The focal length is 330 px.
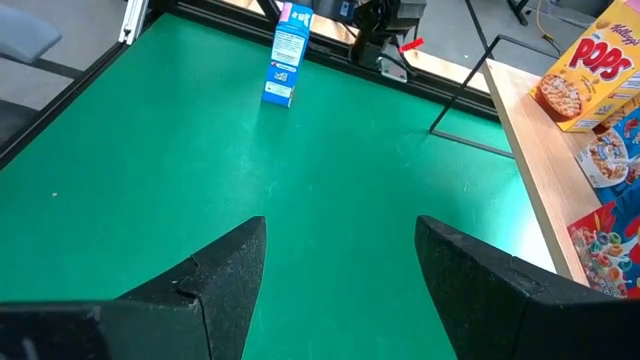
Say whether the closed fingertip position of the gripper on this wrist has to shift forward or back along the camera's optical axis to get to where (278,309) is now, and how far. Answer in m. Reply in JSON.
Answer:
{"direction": "forward", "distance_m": 0.204}

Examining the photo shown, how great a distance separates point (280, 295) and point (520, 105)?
0.356 m

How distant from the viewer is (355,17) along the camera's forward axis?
1.820 feet

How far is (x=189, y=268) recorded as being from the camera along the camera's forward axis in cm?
6.9

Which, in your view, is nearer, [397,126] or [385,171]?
[385,171]

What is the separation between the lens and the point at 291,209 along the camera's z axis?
38.6 cm

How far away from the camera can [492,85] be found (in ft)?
1.360

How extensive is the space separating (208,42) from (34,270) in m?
0.409

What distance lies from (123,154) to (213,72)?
0.197 metres

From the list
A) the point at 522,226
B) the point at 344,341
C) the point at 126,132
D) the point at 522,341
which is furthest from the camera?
the point at 522,226

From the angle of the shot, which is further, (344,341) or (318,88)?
(318,88)

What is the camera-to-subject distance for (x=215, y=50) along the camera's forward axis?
0.533 m

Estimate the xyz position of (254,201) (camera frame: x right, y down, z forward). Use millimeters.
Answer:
(-73, 27, 379)

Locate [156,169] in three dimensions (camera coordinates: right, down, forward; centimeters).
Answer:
(-18.2, -1.0, 36.8)

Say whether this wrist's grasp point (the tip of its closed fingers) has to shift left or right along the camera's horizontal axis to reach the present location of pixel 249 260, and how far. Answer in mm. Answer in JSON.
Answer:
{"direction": "left", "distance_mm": 28}

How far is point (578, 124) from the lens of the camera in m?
0.372

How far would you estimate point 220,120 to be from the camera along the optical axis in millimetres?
441

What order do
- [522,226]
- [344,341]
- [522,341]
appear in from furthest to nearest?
1. [522,226]
2. [344,341]
3. [522,341]

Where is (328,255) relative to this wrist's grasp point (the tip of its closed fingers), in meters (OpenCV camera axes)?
(0.002, 0.068, 0.254)

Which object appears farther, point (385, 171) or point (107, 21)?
point (107, 21)

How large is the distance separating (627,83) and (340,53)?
412mm

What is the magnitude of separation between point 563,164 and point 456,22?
3.347 m

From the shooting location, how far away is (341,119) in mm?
513

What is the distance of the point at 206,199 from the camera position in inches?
14.29

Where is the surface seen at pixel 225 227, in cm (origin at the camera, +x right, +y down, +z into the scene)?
(-9.8, 5.3, 34.9)

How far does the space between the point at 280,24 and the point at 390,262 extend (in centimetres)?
31.7

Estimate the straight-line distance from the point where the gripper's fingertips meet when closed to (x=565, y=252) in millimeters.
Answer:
245
